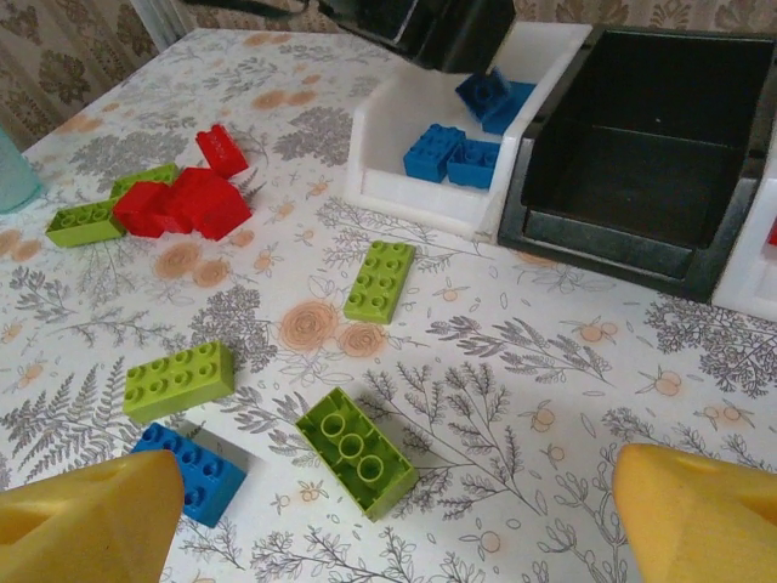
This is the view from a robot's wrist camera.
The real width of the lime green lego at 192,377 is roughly 3.5 centimetres.
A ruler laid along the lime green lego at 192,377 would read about 6.8 centimetres.
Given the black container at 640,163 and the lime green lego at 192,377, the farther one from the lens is the black container.
